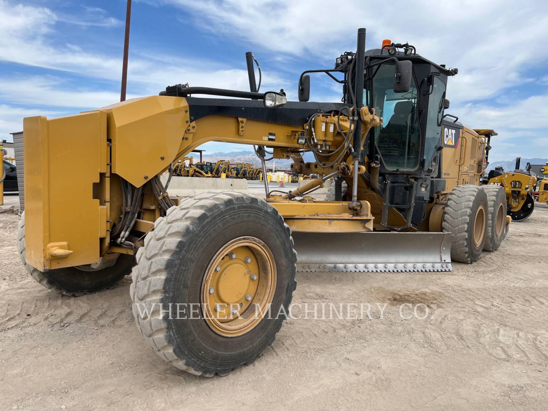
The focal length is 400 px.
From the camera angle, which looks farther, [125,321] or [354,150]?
[354,150]

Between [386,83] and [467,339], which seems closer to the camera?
[467,339]

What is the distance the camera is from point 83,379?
267 cm

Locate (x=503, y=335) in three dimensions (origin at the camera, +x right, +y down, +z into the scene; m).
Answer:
(2.01, 1.14, 3.54)

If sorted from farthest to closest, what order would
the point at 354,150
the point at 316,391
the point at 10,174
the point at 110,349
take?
the point at 10,174 > the point at 354,150 > the point at 110,349 > the point at 316,391

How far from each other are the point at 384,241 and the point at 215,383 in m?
3.16

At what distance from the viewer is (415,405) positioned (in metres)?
2.48

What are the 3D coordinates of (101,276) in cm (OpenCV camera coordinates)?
(-178, 74, 417)

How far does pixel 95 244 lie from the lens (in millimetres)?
3059

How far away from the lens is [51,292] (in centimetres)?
421

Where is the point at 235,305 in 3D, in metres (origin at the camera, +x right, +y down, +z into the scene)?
(-0.28, 0.72, 2.90)

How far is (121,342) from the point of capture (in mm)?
3201

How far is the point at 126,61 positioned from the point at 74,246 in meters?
9.00

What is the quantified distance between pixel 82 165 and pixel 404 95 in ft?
14.3

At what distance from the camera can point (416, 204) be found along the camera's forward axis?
6.07 meters

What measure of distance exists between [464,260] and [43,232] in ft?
18.4

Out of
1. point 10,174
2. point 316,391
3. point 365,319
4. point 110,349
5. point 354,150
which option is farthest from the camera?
point 10,174

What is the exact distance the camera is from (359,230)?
478 centimetres

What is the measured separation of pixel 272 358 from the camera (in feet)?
9.84

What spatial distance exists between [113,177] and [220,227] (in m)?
1.16

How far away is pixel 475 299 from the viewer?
14.9 ft

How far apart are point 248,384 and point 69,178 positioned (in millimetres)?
1888

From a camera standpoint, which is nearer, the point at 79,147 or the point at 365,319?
the point at 79,147
